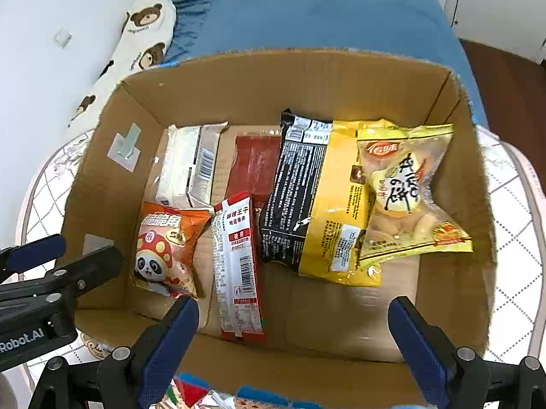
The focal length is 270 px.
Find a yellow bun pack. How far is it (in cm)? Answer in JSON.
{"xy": [405, 189], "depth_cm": 19.7}
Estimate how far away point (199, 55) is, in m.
0.821
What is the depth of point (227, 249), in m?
0.270
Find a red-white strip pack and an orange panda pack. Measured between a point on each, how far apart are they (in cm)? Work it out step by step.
Red-white strip pack: at (237, 266), depth ~ 26.0 cm
Orange panda pack: at (165, 249), depth ~ 25.5 cm
Offset in the image plane ~ 7.9 cm
Depth offset = 26.0 - 25.5 = 0.5 cm
Distance = sqrt(offset in the image plane**2 + depth offset**2) = sqrt(7.9**2 + 0.5**2) = 7.9 cm
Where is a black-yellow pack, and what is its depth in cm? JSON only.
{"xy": [316, 198], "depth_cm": 24.6}
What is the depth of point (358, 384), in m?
0.167
